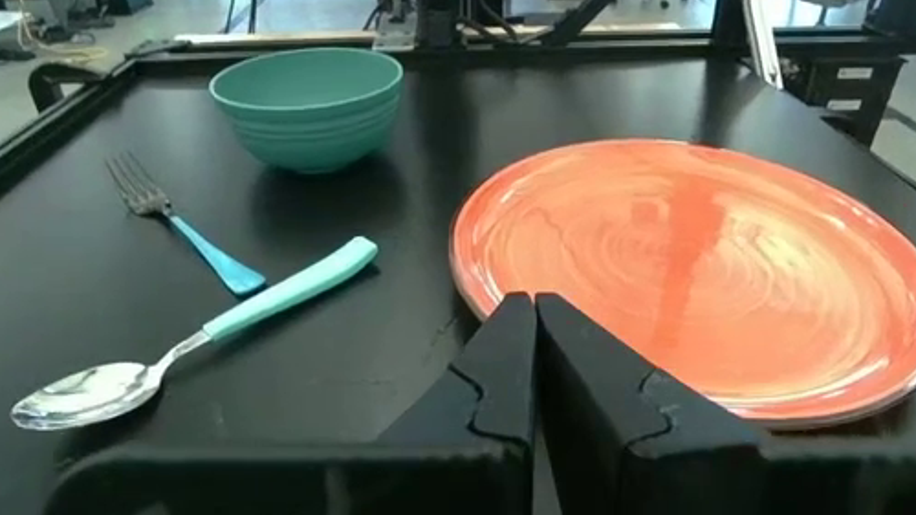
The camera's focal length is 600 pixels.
- Distance, please: fingertips to the plate @ (697, 268).
- approx. 27 centimetres
